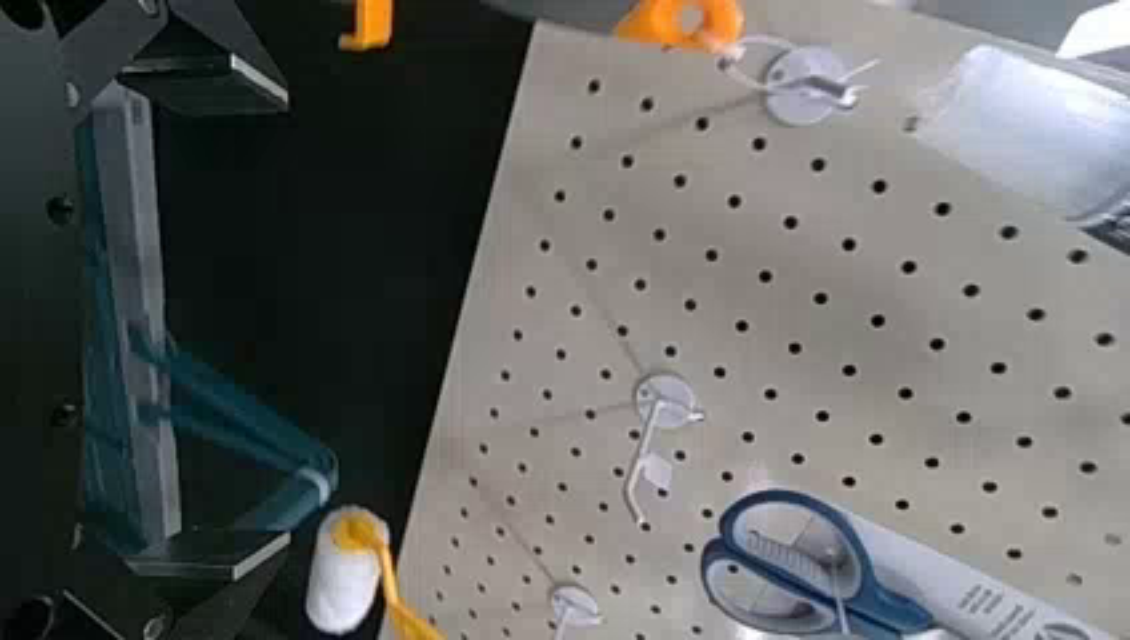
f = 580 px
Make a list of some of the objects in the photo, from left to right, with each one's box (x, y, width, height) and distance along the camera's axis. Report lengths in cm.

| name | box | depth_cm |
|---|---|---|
| white paint roller | [306, 507, 83, 128] | 34.8 |
| orange plastic object | [333, 517, 112, 123] | 34.7 |
| white pegboard | [400, 0, 730, 640] | 28.0 |
| white metal hook | [549, 584, 53, 56] | 39.4 |
| white metal hook | [624, 373, 82, 152] | 32.4 |
| blue-handled scissors | [701, 491, 237, 149] | 23.4 |
| white paint roller | [906, 45, 224, 208] | 15.8 |

